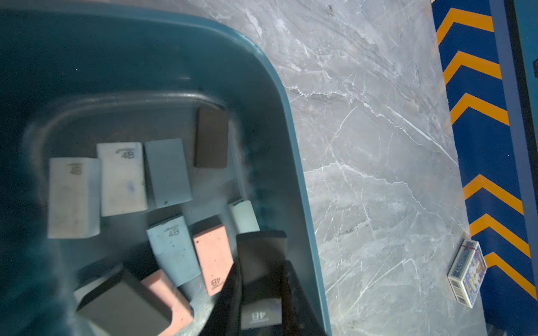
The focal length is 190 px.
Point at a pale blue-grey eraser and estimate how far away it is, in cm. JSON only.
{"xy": [165, 153], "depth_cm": 13.5}
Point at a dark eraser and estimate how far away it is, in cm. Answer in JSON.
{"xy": [211, 132], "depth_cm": 15.1}
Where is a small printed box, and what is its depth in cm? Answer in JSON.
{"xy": [468, 271], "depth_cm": 31.8}
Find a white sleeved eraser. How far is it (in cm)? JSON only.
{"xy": [120, 155], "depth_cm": 12.4}
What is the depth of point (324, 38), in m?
0.226
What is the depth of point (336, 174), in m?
0.224
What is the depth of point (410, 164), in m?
0.293
